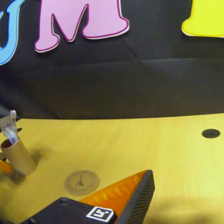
In camera coordinates, the spot at pixel column 206, row 89 has a depth of 448 mm.
In camera coordinates, the spot at pixel column 152, row 148 has a depth of 415 mm.
In camera coordinates, the spot at pixel column 172, row 113 has a depth of 540 mm.
In camera coordinates, the spot at pixel column 175, row 191 has a depth of 261 mm.
In camera coordinates, the spot at pixel column 202, row 134 has a depth of 404 mm.
In camera coordinates, the spot at pixel column 88, row 67 has a depth of 549 mm.
In camera coordinates, the spot at pixel column 177, row 190 has a depth of 261 mm.
The 3D distance between the spot at pixel column 88, row 67 and the spot at pixel column 202, row 134 comes to 431 mm.
